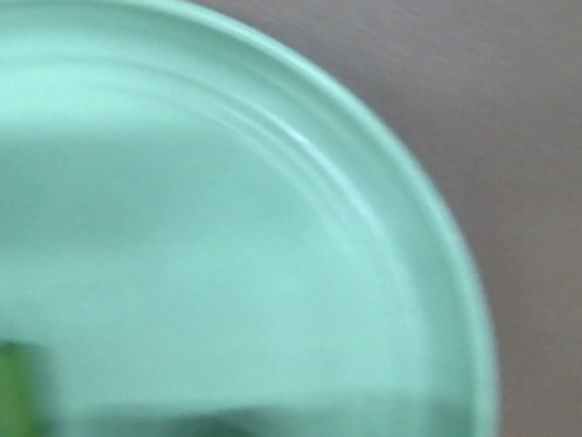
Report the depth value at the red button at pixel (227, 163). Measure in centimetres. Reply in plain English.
I can't answer that: there isn't a red button in the photo.
How far apart, point to point, are the green plate at pixel (373, 203) and the point at (286, 259) (centimetres)? Reply in plain English.
Roughly 2.5 centimetres.
